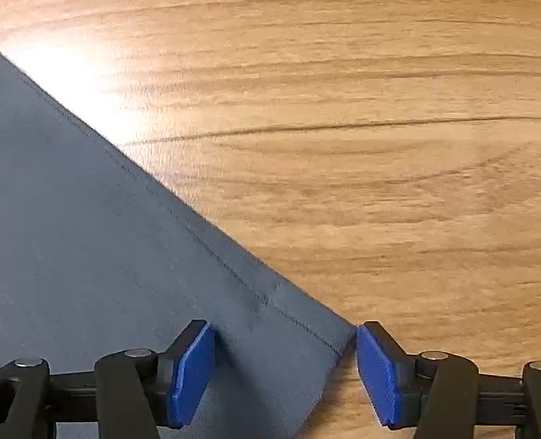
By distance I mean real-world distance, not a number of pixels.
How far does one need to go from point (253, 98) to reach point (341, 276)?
0.248 feet

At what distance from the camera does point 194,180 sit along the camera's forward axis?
0.592ft

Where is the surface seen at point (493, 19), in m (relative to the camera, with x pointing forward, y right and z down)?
(0.203, 0.103, -0.093)

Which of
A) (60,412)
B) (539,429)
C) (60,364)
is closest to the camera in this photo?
(539,429)

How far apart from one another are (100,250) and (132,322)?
27 mm

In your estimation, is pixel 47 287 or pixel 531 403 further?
pixel 47 287

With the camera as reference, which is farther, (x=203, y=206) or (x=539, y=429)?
(x=203, y=206)

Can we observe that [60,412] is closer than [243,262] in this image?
Yes

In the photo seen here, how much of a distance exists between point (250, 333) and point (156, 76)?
0.351 ft

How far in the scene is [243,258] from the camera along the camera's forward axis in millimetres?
166

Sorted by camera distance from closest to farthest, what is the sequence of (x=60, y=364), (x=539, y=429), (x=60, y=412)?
(x=539, y=429) → (x=60, y=412) → (x=60, y=364)

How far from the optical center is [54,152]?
6.84 inches

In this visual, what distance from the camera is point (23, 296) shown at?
158mm

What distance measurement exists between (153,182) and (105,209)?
19mm

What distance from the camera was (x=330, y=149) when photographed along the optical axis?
0.603 ft

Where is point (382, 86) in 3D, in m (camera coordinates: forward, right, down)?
(0.192, 0.044, -0.053)

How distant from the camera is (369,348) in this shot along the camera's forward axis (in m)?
0.119

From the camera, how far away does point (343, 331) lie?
15.8 cm

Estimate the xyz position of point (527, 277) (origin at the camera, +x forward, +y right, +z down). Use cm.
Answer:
(16.9, 9.5, 2.2)

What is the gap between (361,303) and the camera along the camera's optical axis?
6.61 inches

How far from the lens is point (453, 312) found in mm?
166

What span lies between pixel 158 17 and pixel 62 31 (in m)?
0.044

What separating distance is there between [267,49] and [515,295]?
13.6 centimetres
